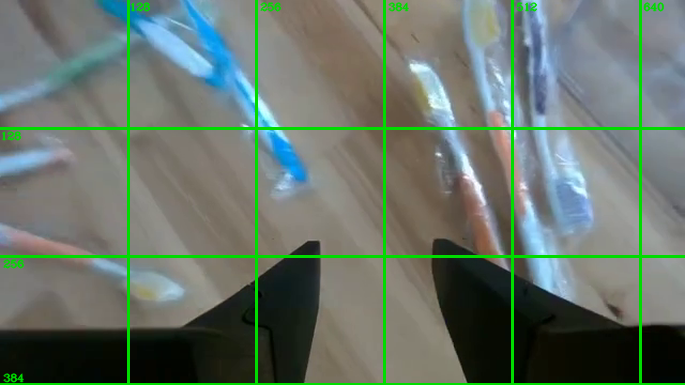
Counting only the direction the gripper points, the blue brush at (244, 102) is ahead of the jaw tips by 0.124 m.
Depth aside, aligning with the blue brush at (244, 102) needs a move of 0.076 m left and 0.033 m up.
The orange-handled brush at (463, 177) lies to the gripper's right.
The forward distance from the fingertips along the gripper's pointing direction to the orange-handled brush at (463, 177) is 0.092 m.
